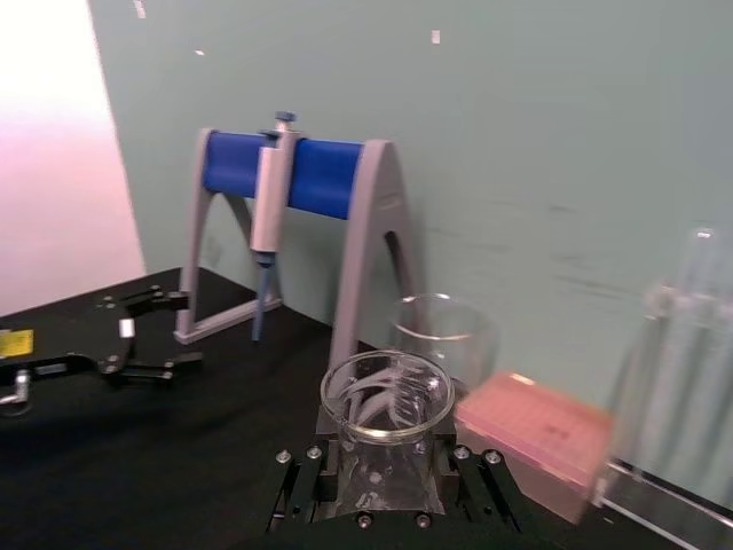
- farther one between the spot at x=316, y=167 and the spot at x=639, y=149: the spot at x=316, y=167
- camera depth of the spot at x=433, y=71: 17 inches
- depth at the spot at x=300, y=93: 22 inches
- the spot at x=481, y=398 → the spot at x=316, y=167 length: 10 inches
